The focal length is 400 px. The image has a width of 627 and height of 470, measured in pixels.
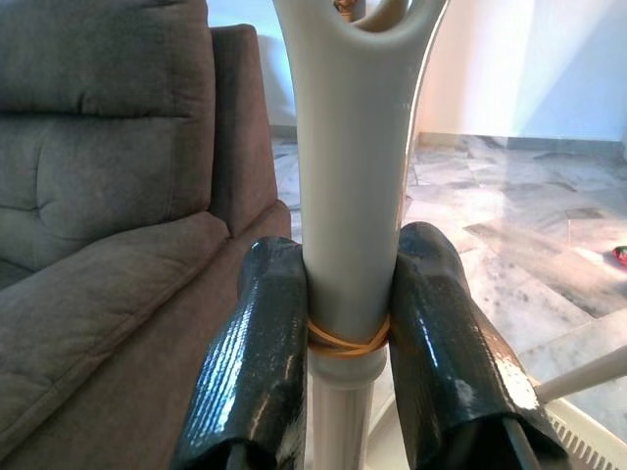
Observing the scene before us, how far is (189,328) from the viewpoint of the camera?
67.8 centimetres

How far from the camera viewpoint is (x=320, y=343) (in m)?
0.089

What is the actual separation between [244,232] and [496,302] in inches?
34.38

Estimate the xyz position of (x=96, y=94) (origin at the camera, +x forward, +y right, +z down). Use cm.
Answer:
(68.0, -37.0, -23.6)

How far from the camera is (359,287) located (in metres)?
0.080

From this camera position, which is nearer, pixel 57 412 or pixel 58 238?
pixel 57 412

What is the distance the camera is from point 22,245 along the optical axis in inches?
32.73

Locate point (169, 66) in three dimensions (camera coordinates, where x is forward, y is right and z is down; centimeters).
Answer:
(64.1, -23.1, -26.8)

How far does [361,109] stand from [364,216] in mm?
19

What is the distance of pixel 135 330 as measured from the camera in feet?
1.898

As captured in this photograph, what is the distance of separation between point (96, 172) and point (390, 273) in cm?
75.4

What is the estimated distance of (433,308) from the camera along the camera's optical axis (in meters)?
0.069

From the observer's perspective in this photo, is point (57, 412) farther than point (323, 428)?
Yes

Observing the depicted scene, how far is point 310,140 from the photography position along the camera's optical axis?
70 millimetres

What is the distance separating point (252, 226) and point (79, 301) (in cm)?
37.4

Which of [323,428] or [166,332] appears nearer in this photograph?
[323,428]

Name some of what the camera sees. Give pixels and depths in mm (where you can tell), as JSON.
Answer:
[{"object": "orange rubber band", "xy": [362, 349]}, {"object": "brush shaft", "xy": [352, 147], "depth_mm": 67}]

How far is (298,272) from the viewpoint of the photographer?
8.2 centimetres
